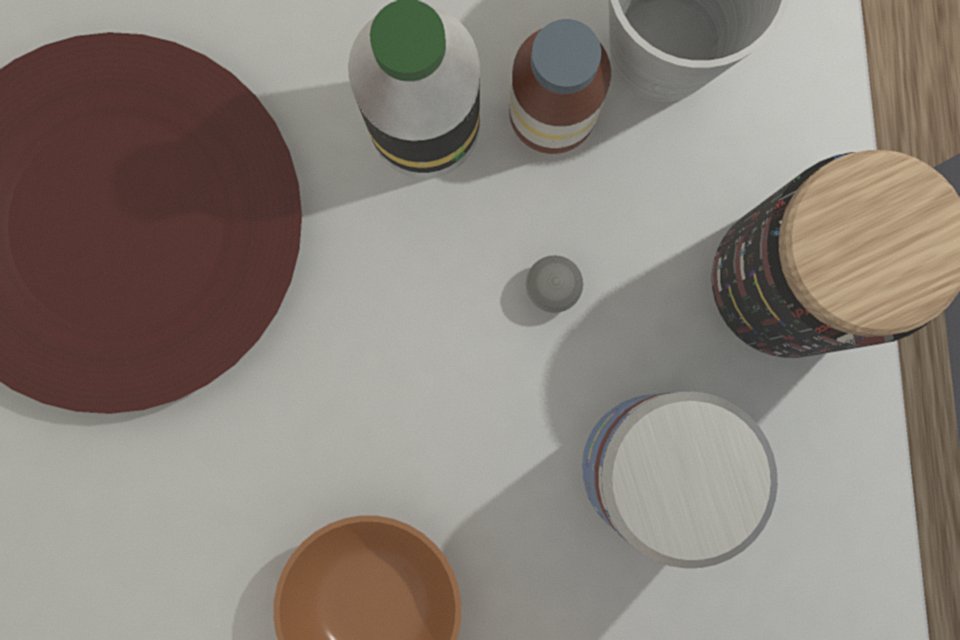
the can at [681, 477] or the plate at [136, 222] in front: can
farther target (the bottle at [417, 88], the spot at pixel [262, 194]): spot at pixel [262, 194]
range to the ball at [554, 284] (millimeters): 592
the spot at pixel [554, 87] z-depth (millimeters): 530
lens-to-spot at pixel [558, 193] distance (millimeters): 624
depth of the spot at pixel [288, 618] (millimeters): 587
distance the bottle at [417, 88] to the ball at [554, 284] (millimeters): 136
the spot at pixel [725, 387] z-depth (millimeters): 617
